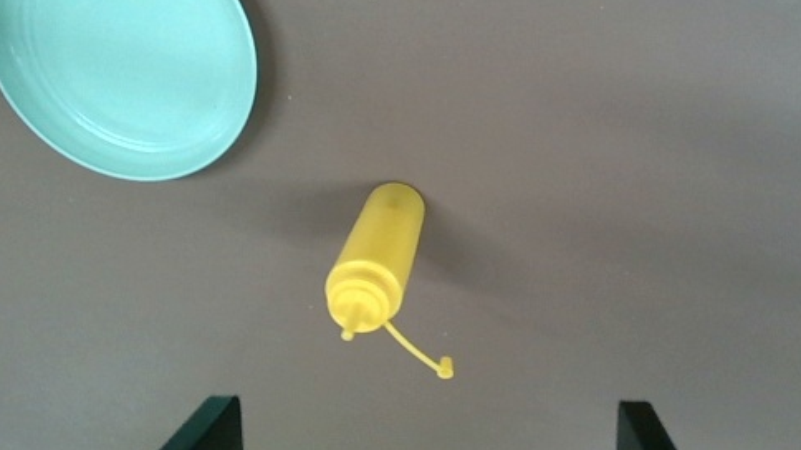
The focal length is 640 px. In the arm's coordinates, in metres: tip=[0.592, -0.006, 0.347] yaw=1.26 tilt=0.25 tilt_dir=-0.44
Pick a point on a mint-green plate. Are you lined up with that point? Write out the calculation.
Mint-green plate: at (118, 37)
Where the gripper would land: (472, 97)
Offset right in the image: about -0.262 m
Offset up in the image: about 0.048 m
Image right, in the arm's axes = (cos(yaw), sin(yaw)) = (cos(1.26), sin(1.26)) = (0.306, 0.952)
Image up, in the arm's axes = (-sin(yaw), cos(yaw)) = (-0.952, 0.306)
Move = offset right * image right + offset up * image up = -0.262 * (0.306, 0.952) + 0.048 * (-0.952, 0.306) = (-0.126, -0.235) m
Target = tip + move = (0.592, -0.006) + (-0.126, -0.235) = (0.466, -0.241) m
Distance to move = sqrt((-0.126)^2 + (-0.235)^2) = 0.267 m
Lined up (within 0.02 m)? 0.267 >= 0.02, so no
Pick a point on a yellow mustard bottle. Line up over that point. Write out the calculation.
Yellow mustard bottle: at (368, 277)
Where the gripper would land: (472, 97)
Offset right in the image: about -0.060 m
Offset up in the image: about -0.078 m
Image right, in the arm's axes = (cos(yaw), sin(yaw)) = (cos(1.26), sin(1.26)) = (0.306, 0.952)
Image up, in the arm's axes = (-sin(yaw), cos(yaw)) = (-0.952, 0.306)
Move = offset right * image right + offset up * image up = -0.060 * (0.306, 0.952) + (-0.078) * (-0.952, 0.306) = (0.056, -0.081) m
Target = tip + move = (0.592, -0.006) + (0.056, -0.081) = (0.648, -0.087) m
Distance to move = sqrt(0.056^2 + (-0.081)^2) = 0.098 m
Lined up before moving (within 0.02 m)? 0.098 >= 0.02, so no
